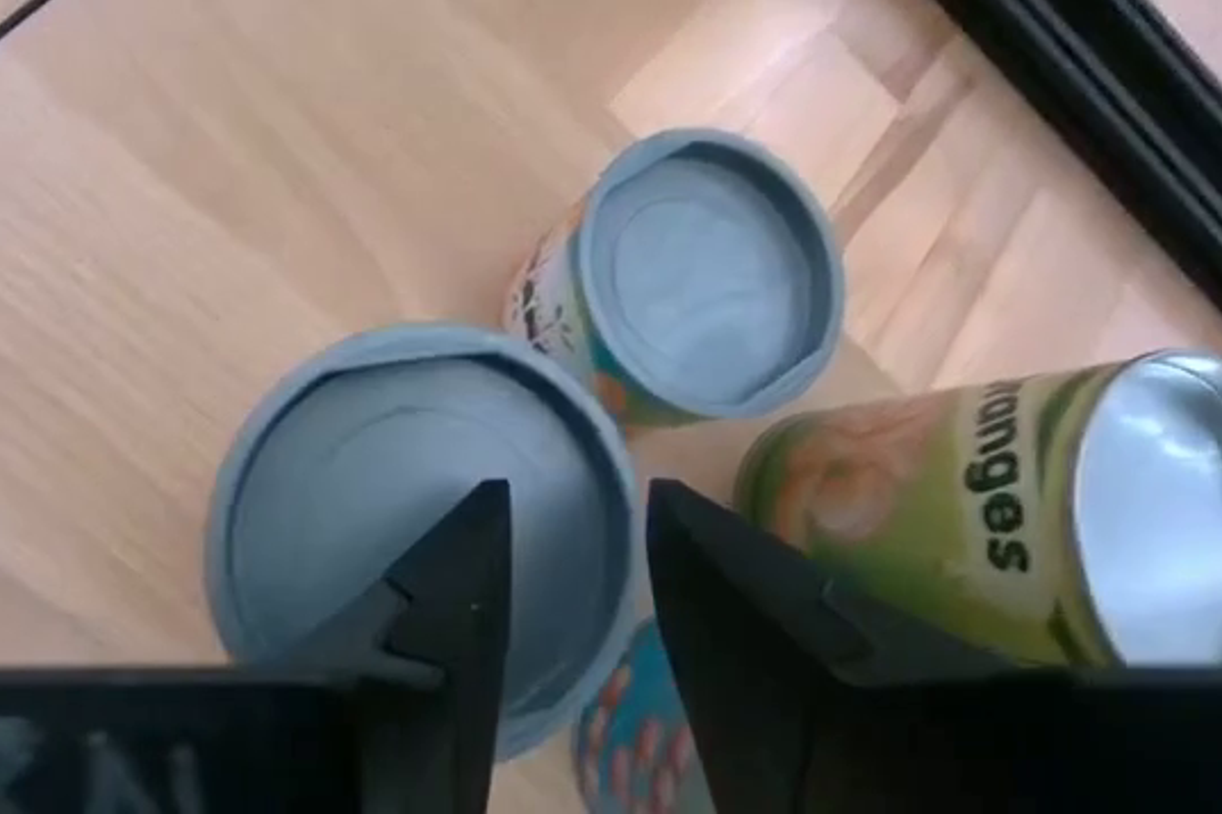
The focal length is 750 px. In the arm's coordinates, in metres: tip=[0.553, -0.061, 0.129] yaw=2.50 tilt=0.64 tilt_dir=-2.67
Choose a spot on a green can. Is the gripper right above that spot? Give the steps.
Green can: at (1016, 503)
Going straight down, the gripper lands at: (560, 532)
Offset right in the picture ~ 0.089 m
Offset up in the picture ~ 0.006 m
Picture right, in the arm's axes = (cos(yaw), sin(yaw)) = (cos(2.50), sin(2.50)) = (-0.801, 0.598)
Picture up, in the arm's axes = (-sin(yaw), cos(yaw)) = (-0.598, -0.801)
Move = offset right * picture right + offset up * picture up = 0.089 * (-0.801, 0.598) + 0.006 * (-0.598, -0.801) = (-0.075, 0.048) m
New position = tip + move = (0.553, -0.061) + (-0.075, 0.048) = (0.478, -0.013) m
Length of the move = sqrt((-0.075)**2 + 0.048**2) = 0.089 m
Lined up (within 0.02 m)? 0.089 >= 0.02, so no
